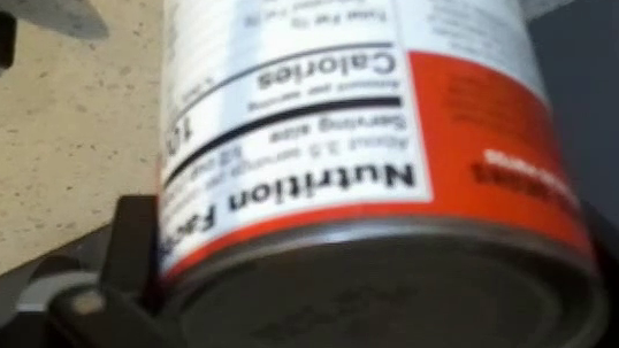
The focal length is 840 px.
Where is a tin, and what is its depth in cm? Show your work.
Location: (299, 13)
Edge pixels: (163, 159), (532, 50)
Size in pixels = sqrt((532 - 163)^2 + (159 - 50)^2) = 385 px
True size: about 6.7 cm
Depth = focal length * true size / size in pixels = 840 * 6.7 / 385 = 14.6 cm
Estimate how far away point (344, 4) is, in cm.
13.8
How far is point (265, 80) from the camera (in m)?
0.14
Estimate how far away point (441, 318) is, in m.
0.14
